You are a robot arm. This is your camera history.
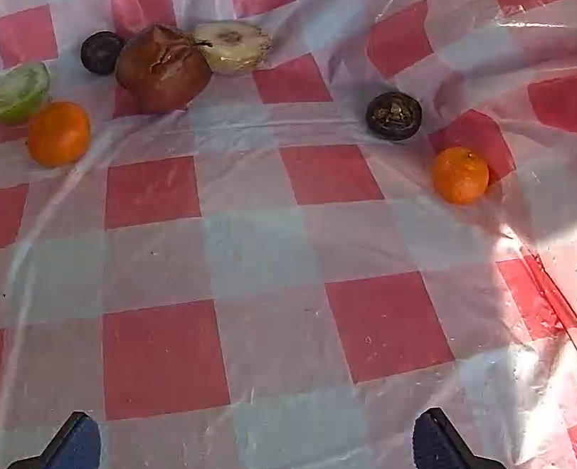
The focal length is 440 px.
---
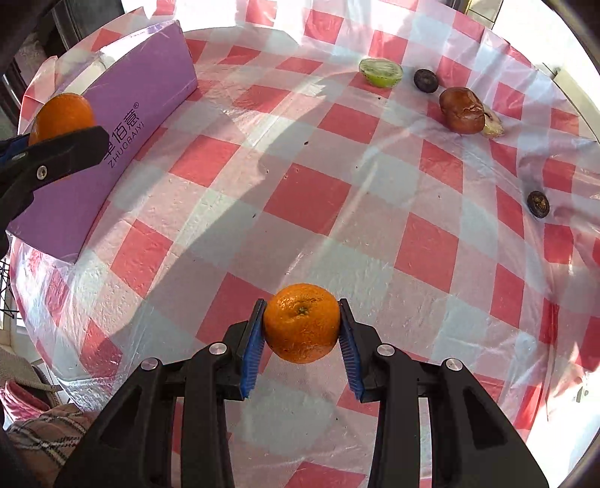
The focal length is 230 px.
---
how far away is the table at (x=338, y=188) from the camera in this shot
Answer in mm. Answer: Close to 191mm.
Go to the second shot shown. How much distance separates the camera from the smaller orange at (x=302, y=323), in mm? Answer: Roughly 92mm from the viewpoint.
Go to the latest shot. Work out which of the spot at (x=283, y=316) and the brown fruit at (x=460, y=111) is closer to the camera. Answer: The spot at (x=283, y=316).
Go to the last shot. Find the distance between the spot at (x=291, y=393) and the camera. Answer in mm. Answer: Maybe 138mm.
